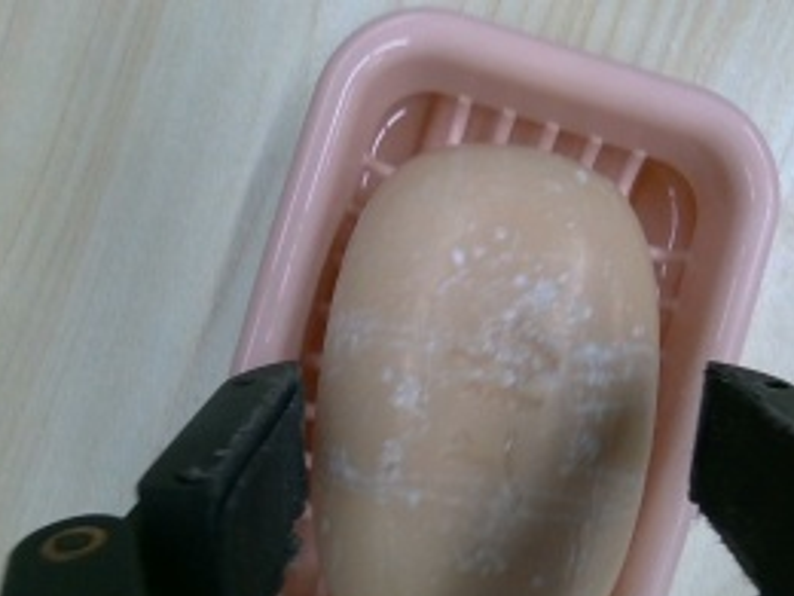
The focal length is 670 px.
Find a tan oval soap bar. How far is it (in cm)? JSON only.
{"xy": [490, 389], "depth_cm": 10.4}
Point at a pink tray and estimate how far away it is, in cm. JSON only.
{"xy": [435, 80], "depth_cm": 12.2}
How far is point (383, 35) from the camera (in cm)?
11.6
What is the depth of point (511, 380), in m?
0.104
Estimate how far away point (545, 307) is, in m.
0.103
